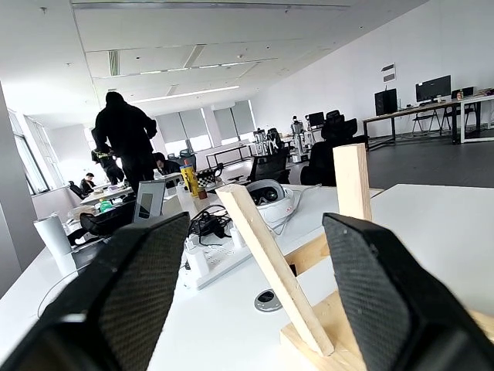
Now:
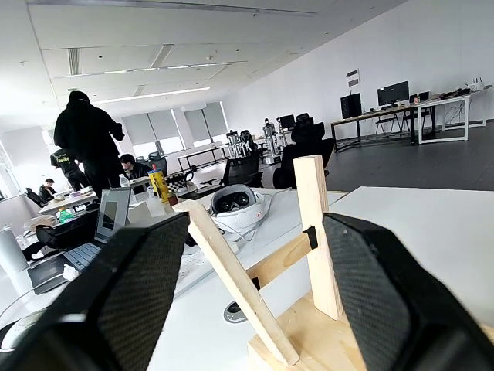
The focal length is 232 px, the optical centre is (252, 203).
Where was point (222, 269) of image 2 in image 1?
[261, 252]
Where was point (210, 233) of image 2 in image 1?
[251, 215]
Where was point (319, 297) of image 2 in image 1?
hidden
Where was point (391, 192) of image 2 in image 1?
[433, 190]
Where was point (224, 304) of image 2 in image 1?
[254, 293]
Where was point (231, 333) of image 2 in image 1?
[262, 322]
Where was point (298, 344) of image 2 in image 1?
[333, 336]
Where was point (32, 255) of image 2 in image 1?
[76, 240]
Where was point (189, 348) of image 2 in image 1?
[221, 333]
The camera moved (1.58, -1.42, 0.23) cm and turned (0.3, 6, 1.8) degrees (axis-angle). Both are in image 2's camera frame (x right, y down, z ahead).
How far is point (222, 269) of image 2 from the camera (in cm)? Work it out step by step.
In image 1: (261, 252)
Lens distortion: small
With the camera's turn undone = (261, 252) rotated by (-0.3, -6, -1.8) degrees = (238, 253)
Disparity in x = 238 − 222 = 16 px
Pixels from centre = 238 − 252 = -14 px
Depth = (focal length × move right − pixels from centre × move ahead) ÷ disparity = (232 × 1.58 − (-14) × 0.23) ÷ 16 = (366.56 − (-3.22)) ÷ 16 = 369.78 ÷ 16 = 23.1 cm
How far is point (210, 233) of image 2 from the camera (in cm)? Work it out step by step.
In image 1: (251, 215)
Lens distortion: small
With the camera's turn undone = (251, 215) rotated by (-0.3, -6, -1.8) degrees = (227, 217)
Disparity in x = 227 − 210 = 17 px
Pixels from centre = 227 − 252 = -25 px
Depth = (focal length × move right − pixels from centre × move ahead) ÷ disparity = (232 × 1.58 − (-25) × 0.23) ÷ 17 = (366.56 − (-5.75)) ÷ 17 = 372.31 ÷ 17 = 21.9 cm
